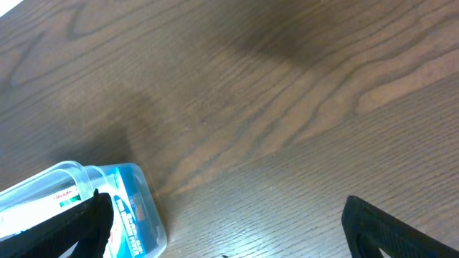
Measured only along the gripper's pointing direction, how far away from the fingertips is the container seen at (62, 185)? 10.1 cm.
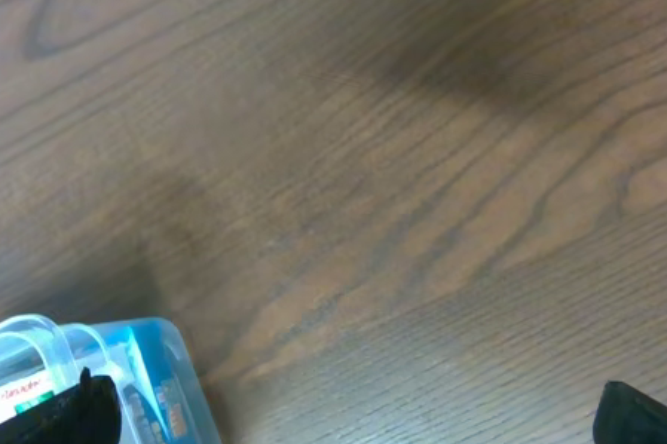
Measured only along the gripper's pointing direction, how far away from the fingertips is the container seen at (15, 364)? 10.4 cm.
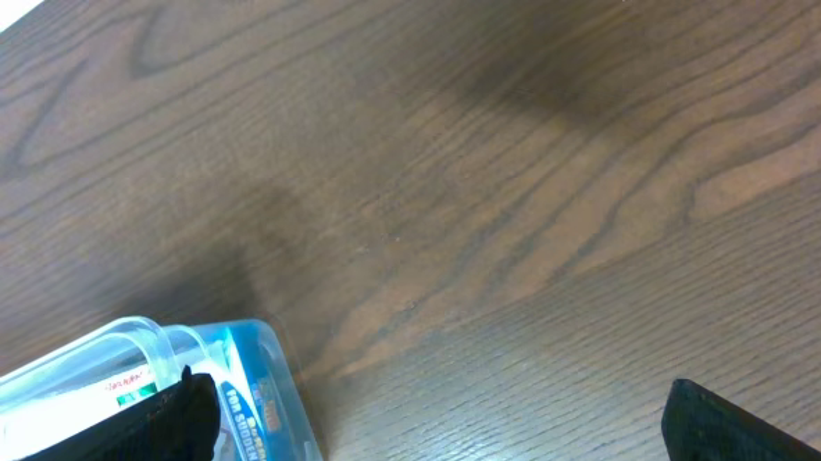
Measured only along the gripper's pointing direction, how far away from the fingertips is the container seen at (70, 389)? 9.8 cm.
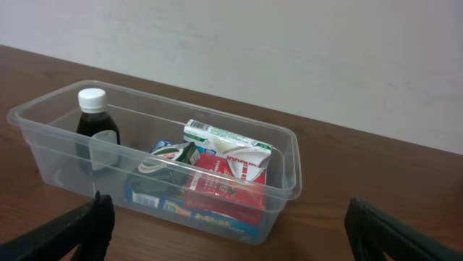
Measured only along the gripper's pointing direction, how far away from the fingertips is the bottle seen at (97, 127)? 18.7 cm.
